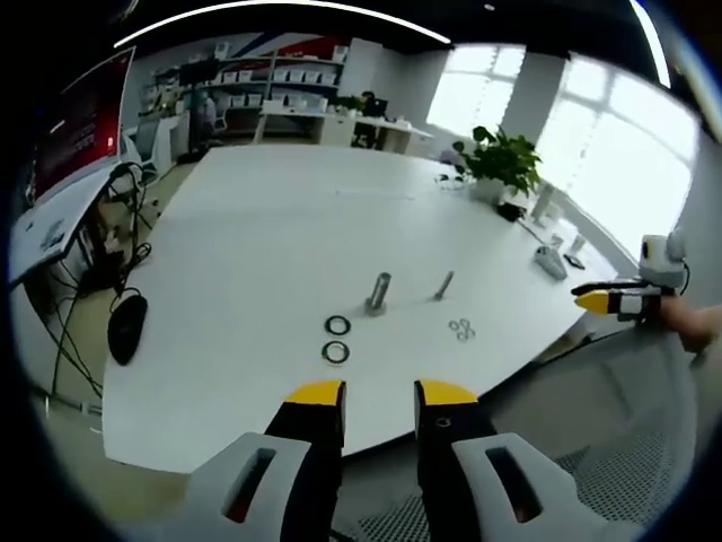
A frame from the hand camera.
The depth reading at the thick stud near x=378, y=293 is 12.7in.
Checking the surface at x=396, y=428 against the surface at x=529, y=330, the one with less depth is the surface at x=396, y=428.
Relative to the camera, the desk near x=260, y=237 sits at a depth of 16.3in.
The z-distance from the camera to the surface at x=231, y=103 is 124.7in.
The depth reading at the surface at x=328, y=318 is 12.7in.
